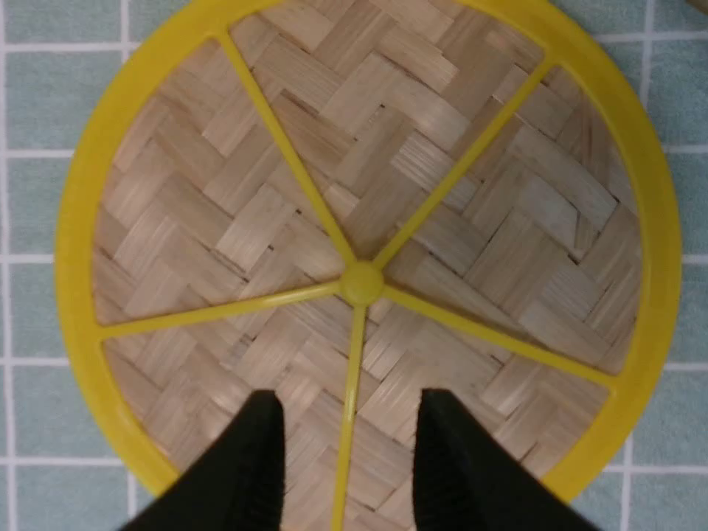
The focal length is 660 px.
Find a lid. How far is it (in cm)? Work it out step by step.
Pixel: (370, 220)
Edges: (55, 265), (681, 265)
Apparent size = 681 − 55 = 626 px
Actual size ≈ 21.5 cm
Distance from the camera = focal length × actual size ÷ apparent size = 660 × 21.5 ÷ 626 = 22.7 cm
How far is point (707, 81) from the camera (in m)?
0.237
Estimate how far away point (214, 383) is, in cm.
22.6
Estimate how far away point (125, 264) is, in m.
0.229
